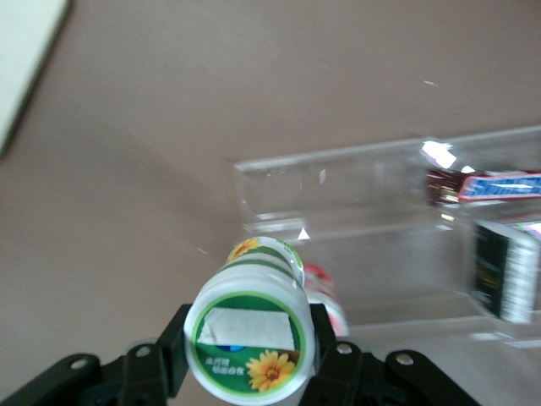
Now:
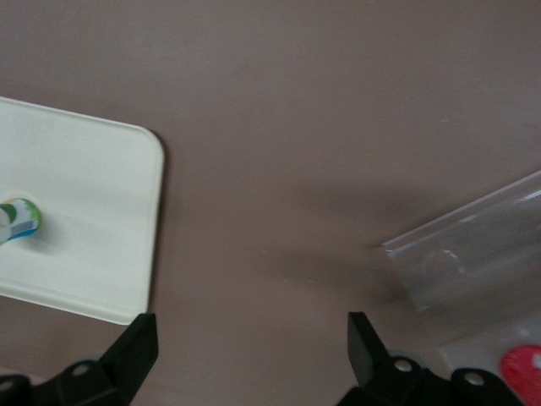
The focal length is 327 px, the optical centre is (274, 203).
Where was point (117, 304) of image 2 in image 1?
out of view
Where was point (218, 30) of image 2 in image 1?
out of view
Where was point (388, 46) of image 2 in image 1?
out of view
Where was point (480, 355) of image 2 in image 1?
hidden
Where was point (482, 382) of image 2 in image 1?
on the gripper
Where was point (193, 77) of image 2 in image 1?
out of view
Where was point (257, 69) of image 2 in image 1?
out of view
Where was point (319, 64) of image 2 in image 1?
out of view
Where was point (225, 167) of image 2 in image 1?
[119, 36]
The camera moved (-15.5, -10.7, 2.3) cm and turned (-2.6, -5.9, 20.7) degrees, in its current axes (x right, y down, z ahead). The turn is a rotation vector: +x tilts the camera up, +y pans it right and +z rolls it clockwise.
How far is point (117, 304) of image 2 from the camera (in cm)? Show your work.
Same point in image 1: out of view, so can't triangulate
Estimated depth: about 44.1 cm
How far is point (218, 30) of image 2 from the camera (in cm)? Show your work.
Same point in image 1: out of view, so can't triangulate
Estimated depth: about 35.0 cm
